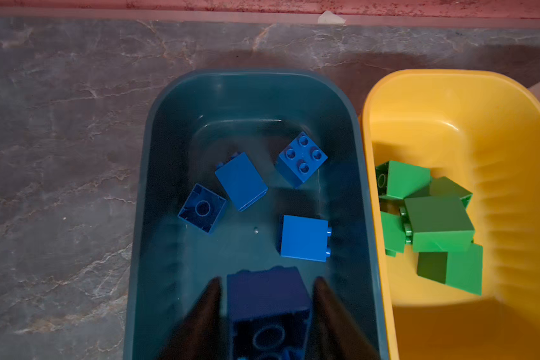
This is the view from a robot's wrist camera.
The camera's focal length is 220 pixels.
Q1. which way does the green brick at 438,218 move in the image to get to the blue brick at 301,157, up or down?
1. down
2. up
A1. 2. up

Q2. Toward which side of the frame must the blue brick at 301,157 be moved to get to the green brick at 438,218? Pick left or right.
1. right
2. left
A2. 1. right

Q3. Which lateral direction should the green lego at 455,268 be displaced in so that it is horizontally centred in the frame, the camera remaining stationary?
1. right
2. left
A3. 2. left

Q4. Taking the blue brick at 301,157 as the starting point, is the green lego at 455,268 up or down in the frame?
1. down
2. up
A4. 1. down

Q5. would the gripper's fingertips end up beyond the blue brick at 301,157 after going 6 centimetres forward?
1. No
2. Yes
A5. 1. No

